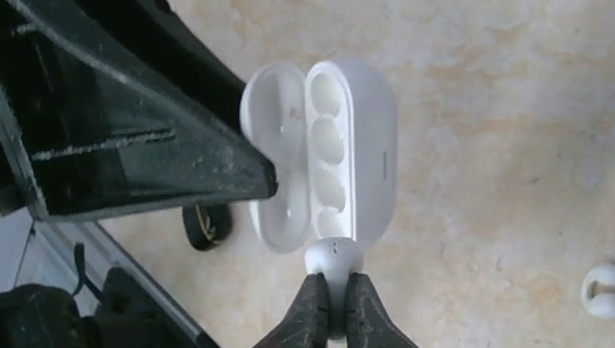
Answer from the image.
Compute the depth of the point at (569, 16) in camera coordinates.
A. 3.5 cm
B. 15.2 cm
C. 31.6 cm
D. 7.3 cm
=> C.
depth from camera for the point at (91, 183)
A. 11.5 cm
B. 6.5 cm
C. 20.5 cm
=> C.
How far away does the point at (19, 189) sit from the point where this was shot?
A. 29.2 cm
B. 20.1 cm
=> B.
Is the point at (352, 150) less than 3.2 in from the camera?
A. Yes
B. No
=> B.
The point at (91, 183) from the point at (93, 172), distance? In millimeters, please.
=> 4 mm.
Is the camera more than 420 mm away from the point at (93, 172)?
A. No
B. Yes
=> A.
